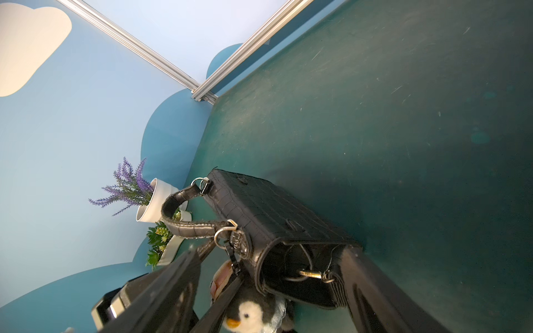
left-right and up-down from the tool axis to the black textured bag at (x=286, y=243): 17 millimeters right / 38 millimeters down.
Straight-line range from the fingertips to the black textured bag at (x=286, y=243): 65 millimeters.
